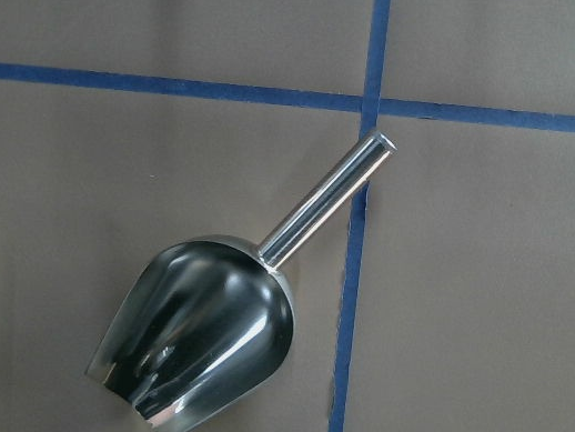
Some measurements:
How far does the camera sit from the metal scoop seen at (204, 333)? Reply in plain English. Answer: The metal scoop seen at (204, 333) has a depth from the camera of 305 millimeters.
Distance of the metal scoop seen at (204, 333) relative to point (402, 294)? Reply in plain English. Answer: Measured in 3D, the distance from point (402, 294) to the metal scoop seen at (204, 333) is 126 millimeters.
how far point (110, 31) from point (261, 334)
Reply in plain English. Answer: The 3D distance between point (110, 31) and point (261, 334) comes to 205 millimeters.
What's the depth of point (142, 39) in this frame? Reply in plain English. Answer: By my estimate, point (142, 39) is 319 millimeters from the camera.
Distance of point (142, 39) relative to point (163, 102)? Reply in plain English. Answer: The actual distance between point (163, 102) and point (142, 39) is close to 40 millimeters.
